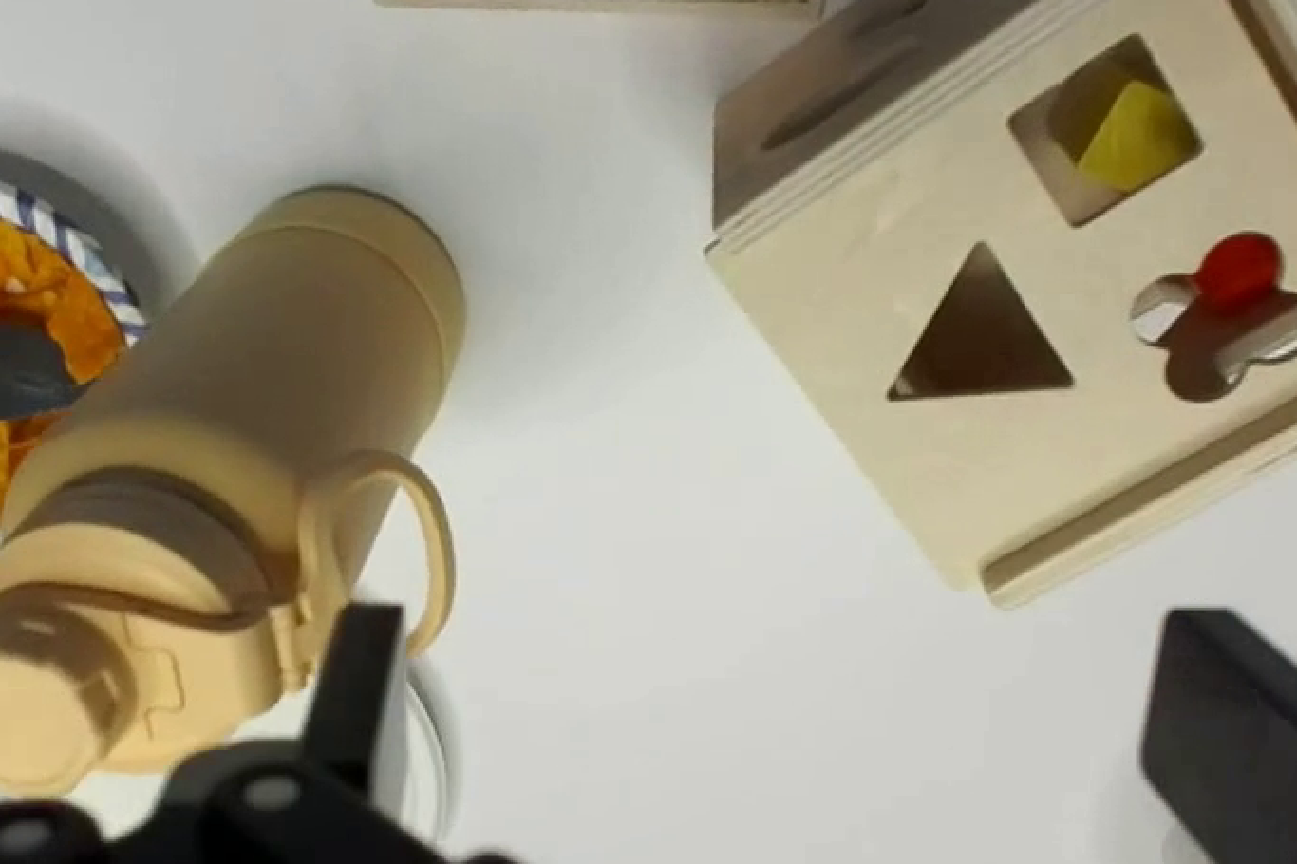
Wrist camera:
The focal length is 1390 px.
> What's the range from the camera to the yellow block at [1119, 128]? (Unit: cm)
42.5 cm
